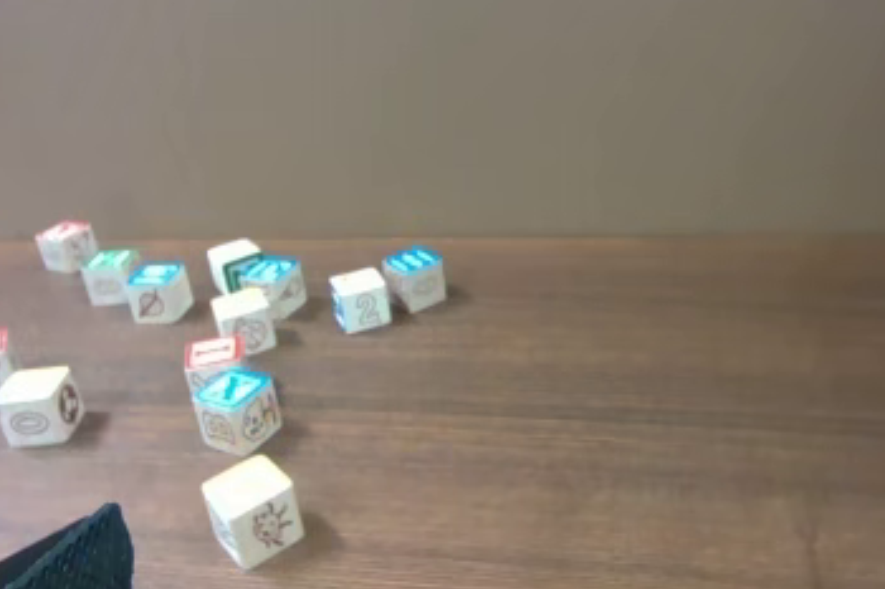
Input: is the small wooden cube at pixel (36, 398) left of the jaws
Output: Yes.
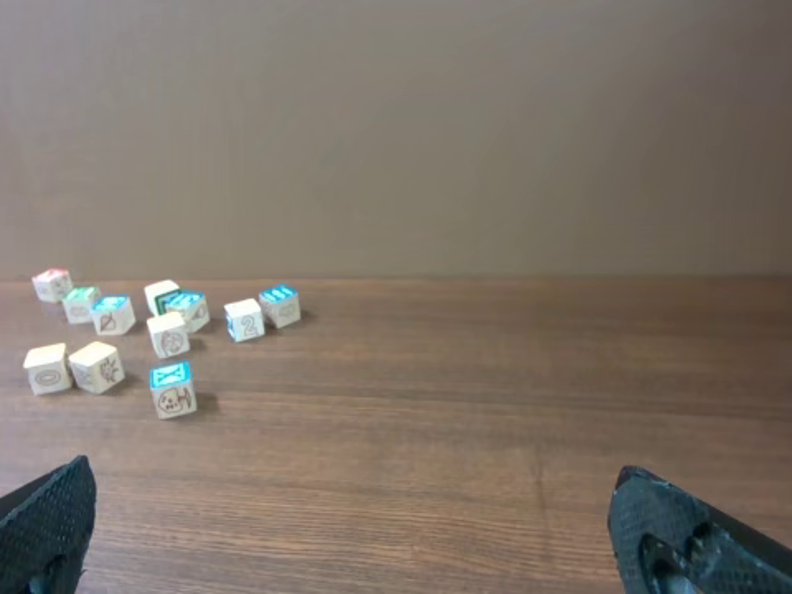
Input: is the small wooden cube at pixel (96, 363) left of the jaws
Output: Yes.
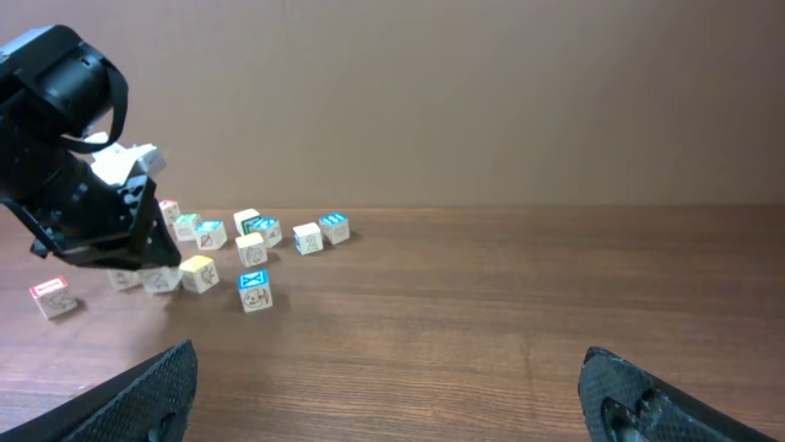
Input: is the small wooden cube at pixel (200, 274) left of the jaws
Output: Yes.
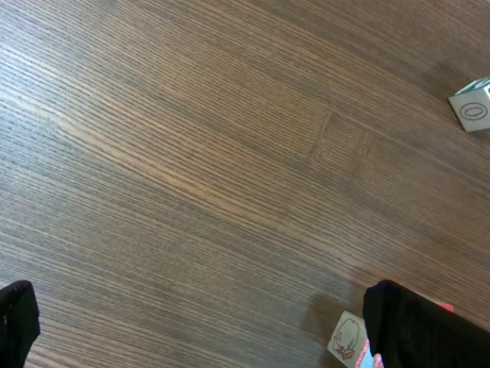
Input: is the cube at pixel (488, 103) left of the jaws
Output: No.
